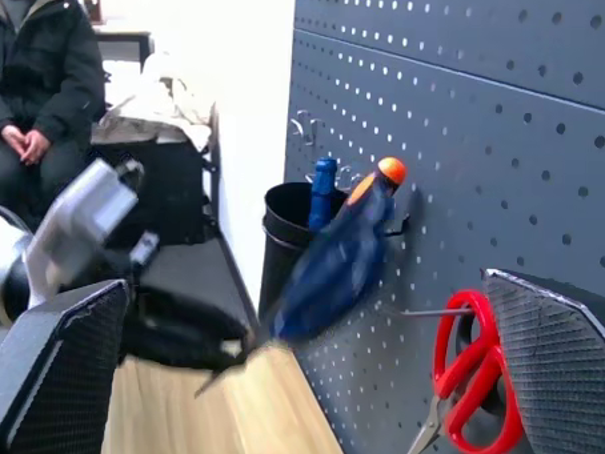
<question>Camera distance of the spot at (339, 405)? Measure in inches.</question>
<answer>23.2 inches</answer>
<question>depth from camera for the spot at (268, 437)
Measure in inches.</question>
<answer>21.1 inches</answer>
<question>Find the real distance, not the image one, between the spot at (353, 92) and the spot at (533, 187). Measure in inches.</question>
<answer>9.7 inches</answer>
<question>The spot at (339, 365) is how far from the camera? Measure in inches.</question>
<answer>23.2 inches</answer>
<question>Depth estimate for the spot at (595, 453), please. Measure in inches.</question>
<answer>2.9 inches</answer>
